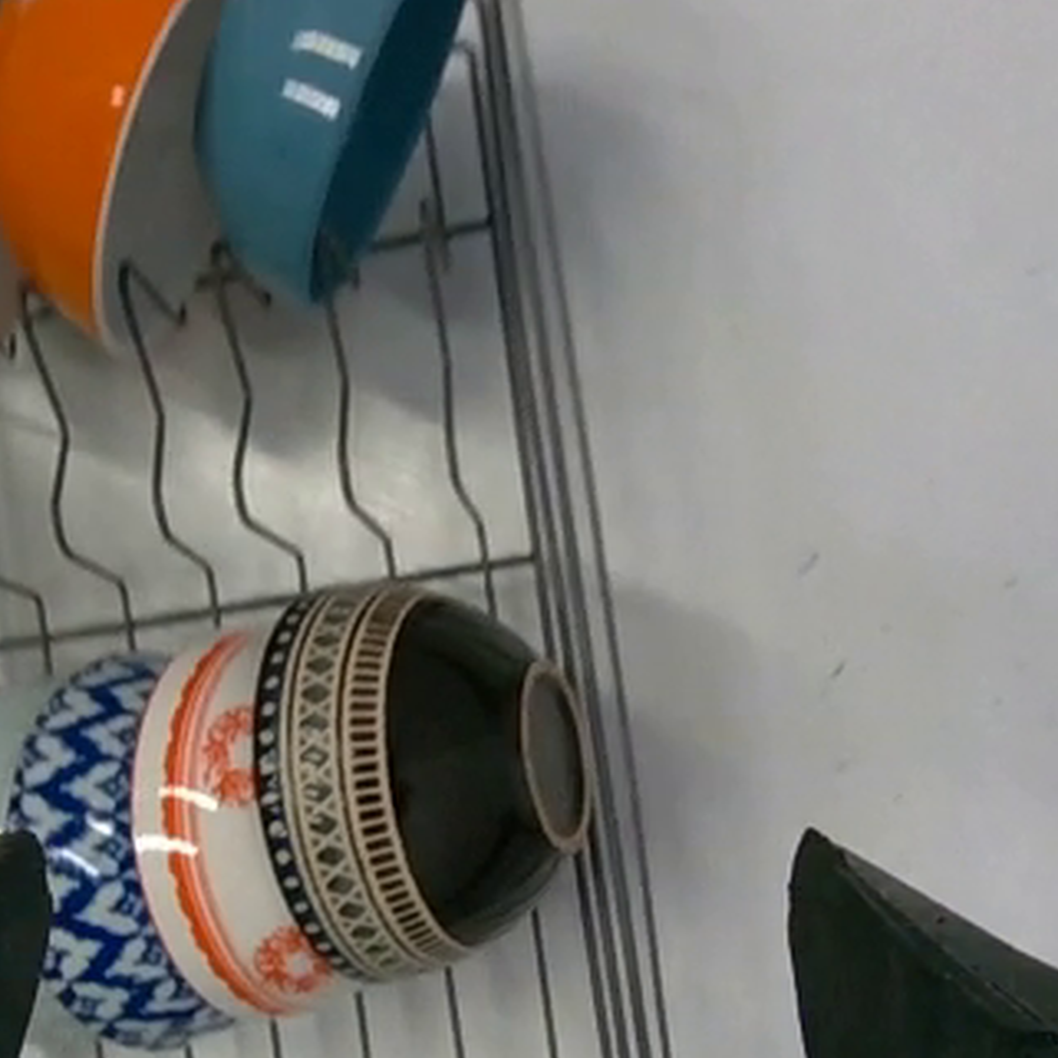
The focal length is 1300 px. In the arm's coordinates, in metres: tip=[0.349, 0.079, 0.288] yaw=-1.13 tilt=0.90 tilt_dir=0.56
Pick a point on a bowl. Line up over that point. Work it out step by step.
Bowl: at (90, 57)
Where the gripper would land: (553, 794)
Offset right in the picture ≈ -0.110 m
Offset up in the picture ≈ 0.182 m
Picture right, in the arm's axes = (cos(yaw), sin(yaw)) = (cos(-1.13), sin(-1.13)) = (0.427, -0.904)
Picture up, in the arm's axes = (-sin(yaw), cos(yaw)) = (0.904, 0.427)
Move = offset right × picture right + offset up × picture up = -0.110 × (0.427, -0.904) + 0.182 × (0.904, 0.427) = (0.118, 0.177) m
New position = tip + move = (0.349, 0.079) + (0.118, 0.177) = (0.467, 0.256) m
Length of the move = √(0.118² + 0.177²) = 0.213 m
Lined up before moving (within 0.02 m)? 0.213 ≥ 0.02, so no
